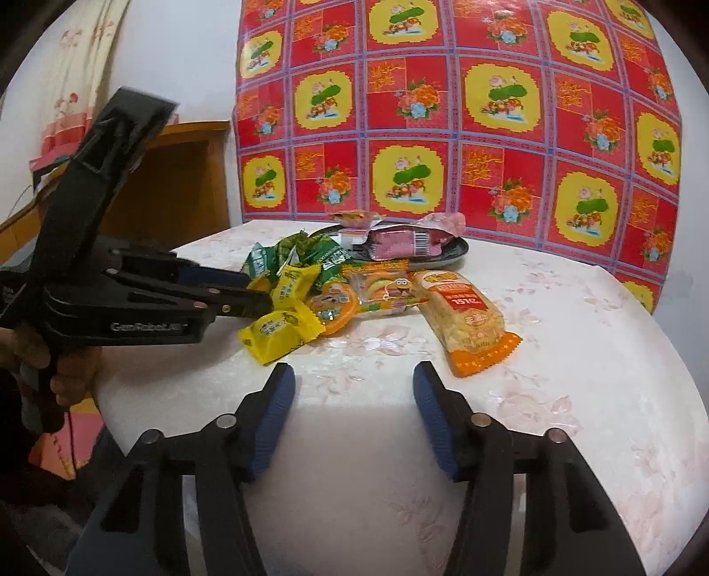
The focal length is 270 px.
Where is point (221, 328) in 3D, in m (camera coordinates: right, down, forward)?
(-0.093, 0.022, 0.171)

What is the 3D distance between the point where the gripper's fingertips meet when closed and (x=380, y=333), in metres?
0.042

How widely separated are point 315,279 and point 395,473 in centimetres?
13.8

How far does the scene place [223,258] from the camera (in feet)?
0.999

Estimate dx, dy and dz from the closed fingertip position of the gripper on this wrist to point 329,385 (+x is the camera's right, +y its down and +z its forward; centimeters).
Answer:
(-1.4, 0.7, -0.2)

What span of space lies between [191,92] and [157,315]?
0.758m

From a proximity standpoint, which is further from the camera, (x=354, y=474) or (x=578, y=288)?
(x=578, y=288)

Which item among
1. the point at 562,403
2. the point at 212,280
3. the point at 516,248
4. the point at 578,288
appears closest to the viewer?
the point at 562,403

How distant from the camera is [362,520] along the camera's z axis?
0.068 m

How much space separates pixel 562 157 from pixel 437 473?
425 millimetres

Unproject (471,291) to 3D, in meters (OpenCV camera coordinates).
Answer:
(0.077, -0.004, 0.168)

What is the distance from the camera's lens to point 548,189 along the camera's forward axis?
304 mm

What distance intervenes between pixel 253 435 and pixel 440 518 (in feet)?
0.224

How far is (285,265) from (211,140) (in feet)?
1.625

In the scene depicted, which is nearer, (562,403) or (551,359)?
(562,403)

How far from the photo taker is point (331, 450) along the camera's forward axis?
0.095 meters

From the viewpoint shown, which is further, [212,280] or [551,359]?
[212,280]

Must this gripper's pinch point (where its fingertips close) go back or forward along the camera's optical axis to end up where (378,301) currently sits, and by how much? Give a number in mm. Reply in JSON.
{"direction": "forward", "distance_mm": 40}

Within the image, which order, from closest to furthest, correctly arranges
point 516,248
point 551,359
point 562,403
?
1. point 562,403
2. point 551,359
3. point 516,248

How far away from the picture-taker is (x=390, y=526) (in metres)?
0.065

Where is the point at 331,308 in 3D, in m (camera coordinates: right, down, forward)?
(-0.015, 0.007, 0.166)

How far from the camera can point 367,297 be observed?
0.173 meters

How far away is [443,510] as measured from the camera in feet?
0.225

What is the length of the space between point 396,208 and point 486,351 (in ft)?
1.111

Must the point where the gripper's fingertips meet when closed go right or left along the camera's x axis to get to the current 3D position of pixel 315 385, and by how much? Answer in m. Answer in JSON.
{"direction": "left", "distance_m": 0.021}

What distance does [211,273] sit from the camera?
0.175 m

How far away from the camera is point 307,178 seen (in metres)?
0.462
